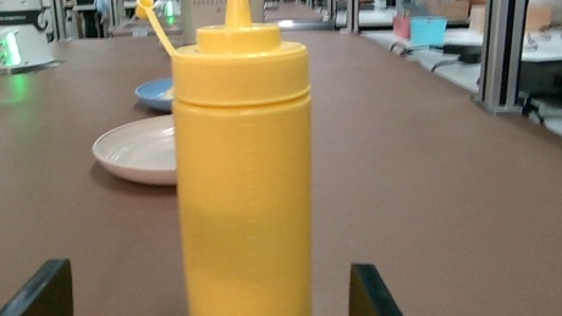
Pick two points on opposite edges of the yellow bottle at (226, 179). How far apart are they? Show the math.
Real size ≈ 6.2 cm
Opposite edges: (177, 188), (311, 166)
Apparent size = √((311 - 177)² + (188 - 166)²) = 136 px
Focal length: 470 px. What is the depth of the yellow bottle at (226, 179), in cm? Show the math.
Distance from the camera = focal length · real size / apparent size = 470 · 6.2 / 136 = 21.4 cm
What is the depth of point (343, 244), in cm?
35.4
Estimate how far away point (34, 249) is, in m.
0.360
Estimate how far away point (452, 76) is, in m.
0.961
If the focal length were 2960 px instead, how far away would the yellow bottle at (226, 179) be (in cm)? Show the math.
Distance from the camera = focal length · real size / apparent size = 2960 · 6.2 / 136 = 134.9 cm
